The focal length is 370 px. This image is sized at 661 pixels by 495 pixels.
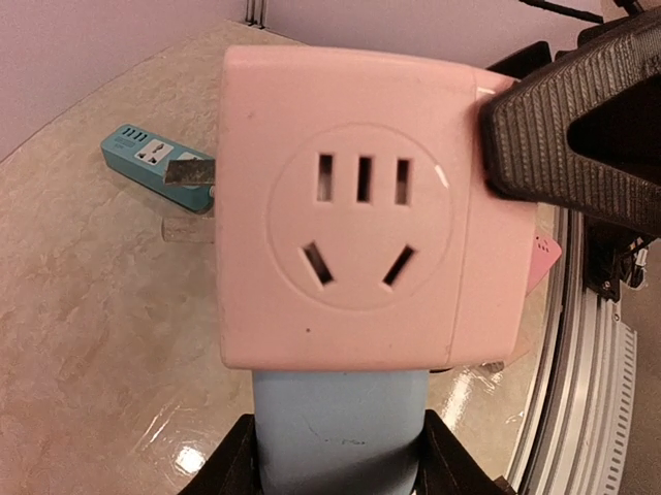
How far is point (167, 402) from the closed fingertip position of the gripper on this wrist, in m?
0.22

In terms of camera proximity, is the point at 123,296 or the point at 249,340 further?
the point at 123,296

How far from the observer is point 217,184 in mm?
56

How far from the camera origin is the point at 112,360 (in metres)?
0.26

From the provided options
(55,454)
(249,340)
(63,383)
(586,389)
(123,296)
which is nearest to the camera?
(249,340)

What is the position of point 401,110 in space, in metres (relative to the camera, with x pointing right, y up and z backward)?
(0.011, 0.021, -0.054)

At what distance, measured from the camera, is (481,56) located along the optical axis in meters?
0.55

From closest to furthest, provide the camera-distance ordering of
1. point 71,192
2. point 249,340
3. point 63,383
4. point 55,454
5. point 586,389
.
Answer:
1. point 249,340
2. point 55,454
3. point 63,383
4. point 586,389
5. point 71,192

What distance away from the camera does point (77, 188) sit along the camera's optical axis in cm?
35.1

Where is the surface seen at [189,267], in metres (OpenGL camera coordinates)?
(-0.134, -0.018, -0.327)

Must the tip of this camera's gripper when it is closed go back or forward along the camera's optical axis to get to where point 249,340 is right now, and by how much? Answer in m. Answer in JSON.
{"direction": "back", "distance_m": 0.034}

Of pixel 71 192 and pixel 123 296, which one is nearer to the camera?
pixel 123 296

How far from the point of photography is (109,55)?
1.447 ft

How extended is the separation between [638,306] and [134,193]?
694mm

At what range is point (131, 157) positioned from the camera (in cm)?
35.0

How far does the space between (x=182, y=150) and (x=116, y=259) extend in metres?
0.14

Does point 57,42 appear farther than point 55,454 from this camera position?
Yes

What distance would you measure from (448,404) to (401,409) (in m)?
0.26

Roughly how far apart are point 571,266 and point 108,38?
0.75 metres

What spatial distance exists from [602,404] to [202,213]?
499 millimetres

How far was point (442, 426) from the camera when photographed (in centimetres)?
8.4

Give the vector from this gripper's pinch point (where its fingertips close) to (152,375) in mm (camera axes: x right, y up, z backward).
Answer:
(-150, -55, -172)

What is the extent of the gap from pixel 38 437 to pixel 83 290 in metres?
0.15

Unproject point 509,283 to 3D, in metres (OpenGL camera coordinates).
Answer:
(0.032, -0.006, -0.061)

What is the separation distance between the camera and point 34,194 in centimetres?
33.5

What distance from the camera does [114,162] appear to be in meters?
0.36

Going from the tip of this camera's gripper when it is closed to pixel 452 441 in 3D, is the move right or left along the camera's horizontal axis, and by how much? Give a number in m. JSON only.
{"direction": "right", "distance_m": 0.028}
